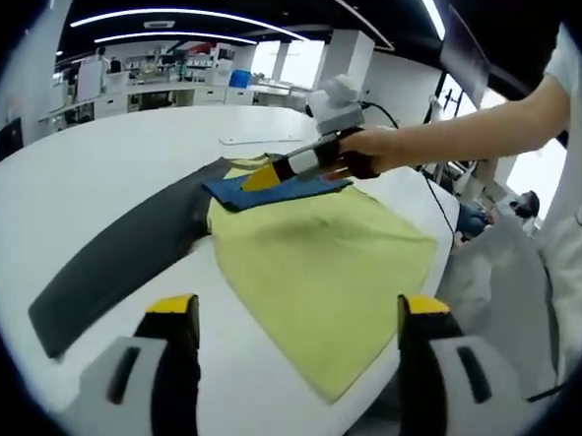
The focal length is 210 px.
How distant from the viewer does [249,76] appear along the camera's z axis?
228.7cm

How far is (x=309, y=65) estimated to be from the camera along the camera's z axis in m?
4.808

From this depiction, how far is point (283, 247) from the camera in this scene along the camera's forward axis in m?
0.274

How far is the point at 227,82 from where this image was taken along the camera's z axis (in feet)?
7.045

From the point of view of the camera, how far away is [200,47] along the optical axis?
14.187 ft

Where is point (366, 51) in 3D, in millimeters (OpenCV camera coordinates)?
(1755, -3875, 3455)

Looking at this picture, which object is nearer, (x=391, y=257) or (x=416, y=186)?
(x=391, y=257)

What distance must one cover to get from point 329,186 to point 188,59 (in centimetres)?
648.9

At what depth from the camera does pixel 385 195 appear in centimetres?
49.7

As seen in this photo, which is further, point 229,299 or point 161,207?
point 161,207

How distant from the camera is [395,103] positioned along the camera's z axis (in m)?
4.182

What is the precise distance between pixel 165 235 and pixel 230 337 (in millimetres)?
156

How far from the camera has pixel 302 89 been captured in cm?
258.7

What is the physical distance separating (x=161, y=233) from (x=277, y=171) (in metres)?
0.182

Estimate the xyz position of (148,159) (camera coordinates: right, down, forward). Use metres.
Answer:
(-0.326, -0.128, 0.379)

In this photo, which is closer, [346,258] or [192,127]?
[346,258]

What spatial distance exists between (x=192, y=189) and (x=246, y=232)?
0.137 meters
